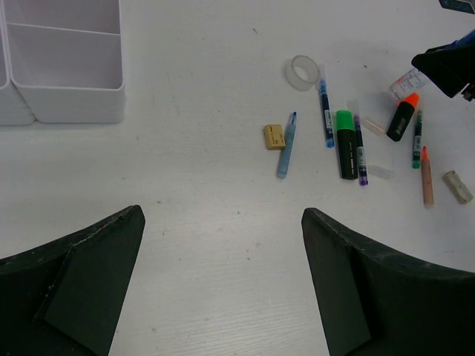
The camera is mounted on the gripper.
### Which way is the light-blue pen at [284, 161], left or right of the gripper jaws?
Right, that's it.

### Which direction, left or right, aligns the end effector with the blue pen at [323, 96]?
Right, as far as I can tell.

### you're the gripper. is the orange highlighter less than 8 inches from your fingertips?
No

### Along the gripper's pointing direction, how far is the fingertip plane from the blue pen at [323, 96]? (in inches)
11.8 inches ahead.

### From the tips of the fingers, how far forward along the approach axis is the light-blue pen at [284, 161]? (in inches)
About 7.2 inches.

